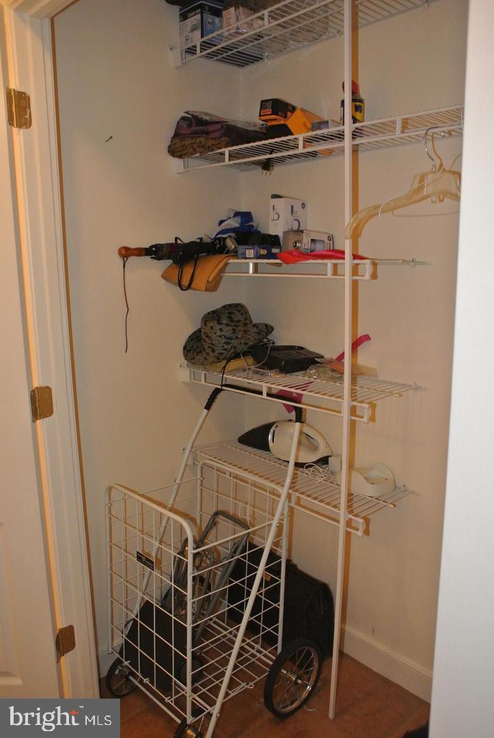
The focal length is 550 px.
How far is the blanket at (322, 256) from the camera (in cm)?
156.4
